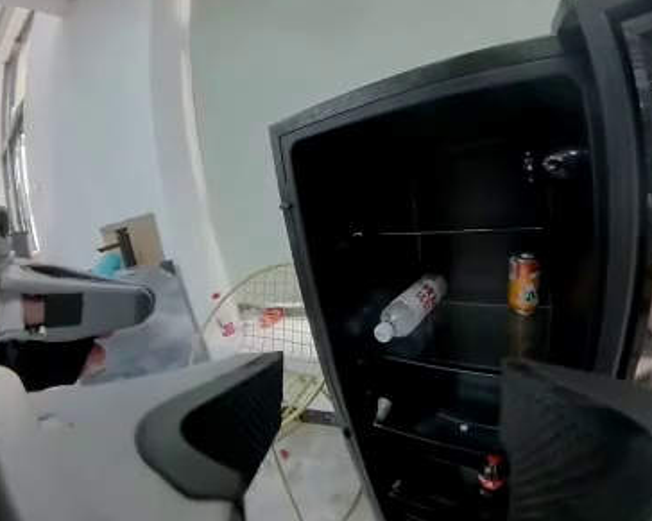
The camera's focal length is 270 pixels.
range the upright orange can at <525, 283> to pixel <278, 38> - 118.4 cm
closer to camera (the upright orange can at <525, 283> vs pixel <228, 165>) - the upright orange can at <525, 283>
pixel <228, 165> → pixel <201, 324> length - 70.5 cm
range delta pixel <194, 308> minus pixel <273, 72> - 23.9 cm
